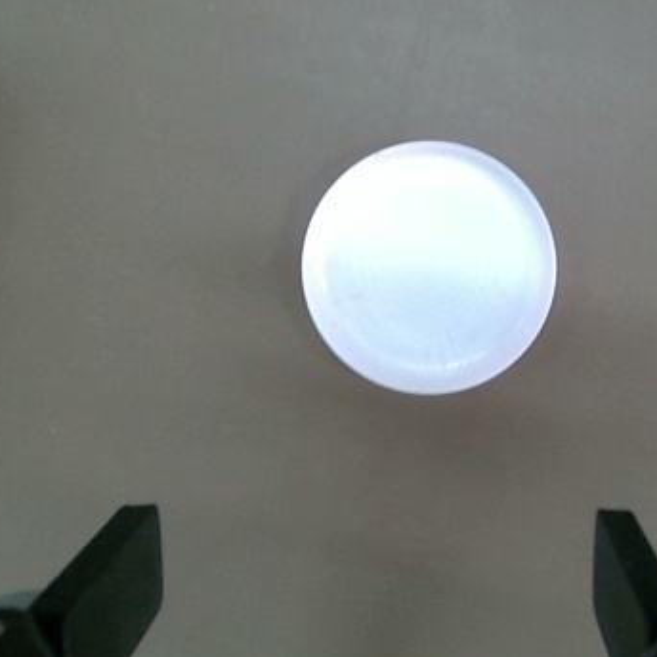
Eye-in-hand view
<question>Give me the range from the camera to the white plate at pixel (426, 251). Use centimetres. A rough figure will do.</question>
<answer>Approximately 55 centimetres.</answer>
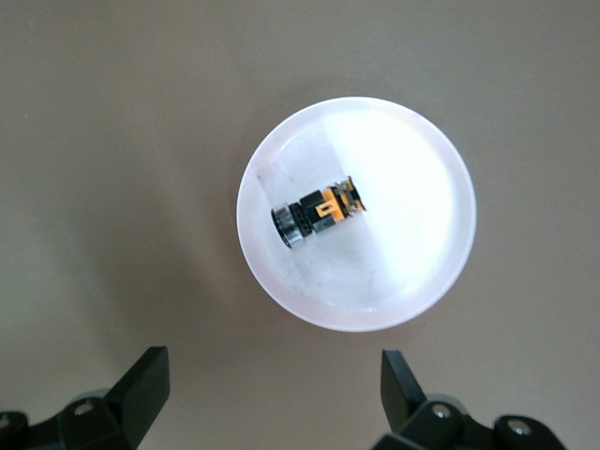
<question>Give me the range from the camera to the white plate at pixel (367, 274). Use centimetres. A rough figure will do.</question>
<answer>Approximately 30 centimetres.</answer>
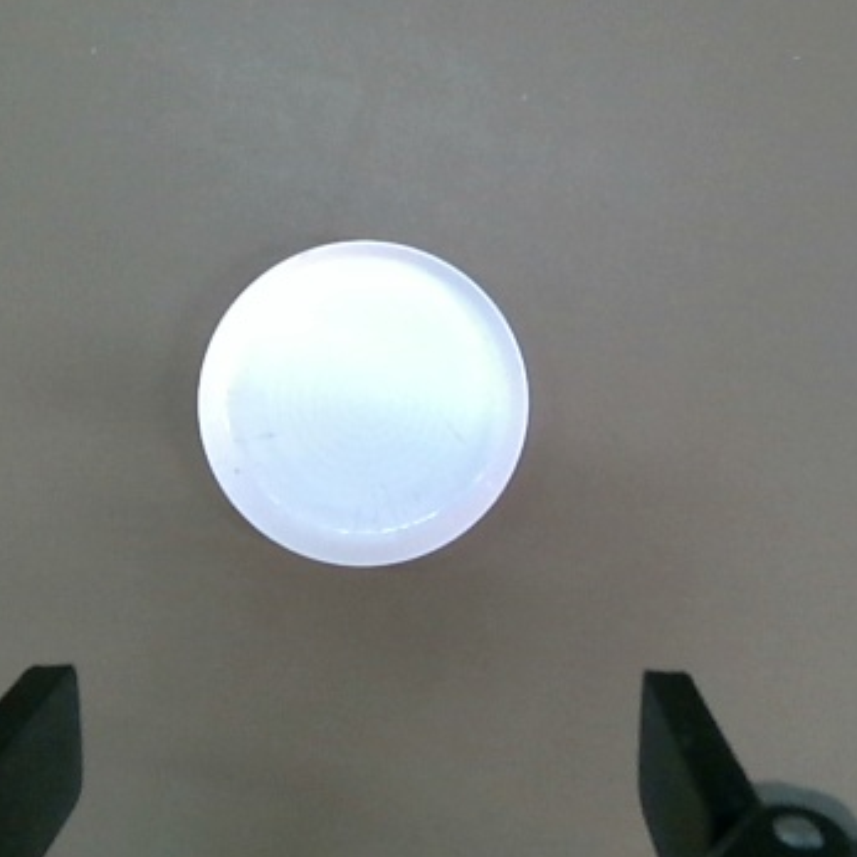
<question>Give me the range from the camera to the white plate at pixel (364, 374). Use centimetres. A rough figure will do.</question>
<answer>Approximately 55 centimetres.</answer>
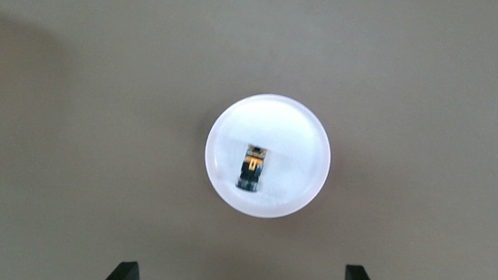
<question>Give me the range from the camera to the white plate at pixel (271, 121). Use centimetres. A rough figure will do.</question>
<answer>Approximately 52 centimetres.</answer>
